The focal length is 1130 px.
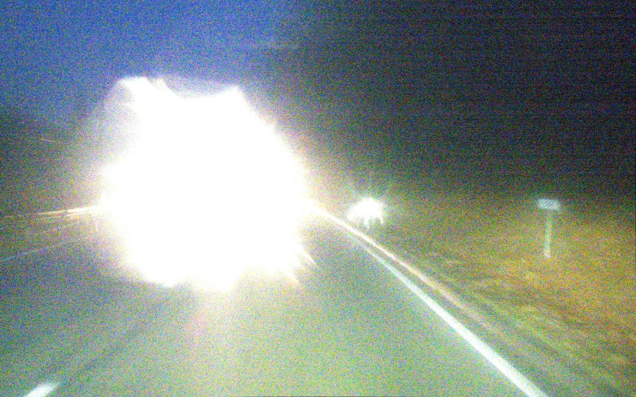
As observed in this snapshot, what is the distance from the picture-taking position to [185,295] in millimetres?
14625

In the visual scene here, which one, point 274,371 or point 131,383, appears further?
point 274,371

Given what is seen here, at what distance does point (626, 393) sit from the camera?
762 centimetres

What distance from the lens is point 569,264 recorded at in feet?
50.1

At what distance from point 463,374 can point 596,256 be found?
21.5 ft

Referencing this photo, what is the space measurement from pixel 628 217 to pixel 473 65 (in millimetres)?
26025

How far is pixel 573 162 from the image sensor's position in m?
27.2

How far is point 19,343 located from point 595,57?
18259 mm

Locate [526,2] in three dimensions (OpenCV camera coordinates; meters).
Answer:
(5.23, -4.75, 28.20)

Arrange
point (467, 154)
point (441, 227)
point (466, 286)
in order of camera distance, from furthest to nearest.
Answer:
point (467, 154), point (441, 227), point (466, 286)

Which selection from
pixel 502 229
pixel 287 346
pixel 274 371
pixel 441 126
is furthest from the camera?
pixel 441 126

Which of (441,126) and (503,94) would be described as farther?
(441,126)

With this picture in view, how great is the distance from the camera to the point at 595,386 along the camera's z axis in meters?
7.96

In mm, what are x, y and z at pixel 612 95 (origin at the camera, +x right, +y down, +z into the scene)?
(6468, -2152, 24748)

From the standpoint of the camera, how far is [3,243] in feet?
77.1

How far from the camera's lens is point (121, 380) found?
25.9 ft

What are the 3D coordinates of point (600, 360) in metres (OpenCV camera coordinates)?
(2.28, 1.32, 9.10)

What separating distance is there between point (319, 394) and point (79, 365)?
2.33 meters

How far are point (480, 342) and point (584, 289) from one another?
3.15m

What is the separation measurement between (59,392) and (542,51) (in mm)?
29310

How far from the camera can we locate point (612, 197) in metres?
18.0

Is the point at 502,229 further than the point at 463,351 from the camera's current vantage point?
Yes

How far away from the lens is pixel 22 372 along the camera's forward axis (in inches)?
348
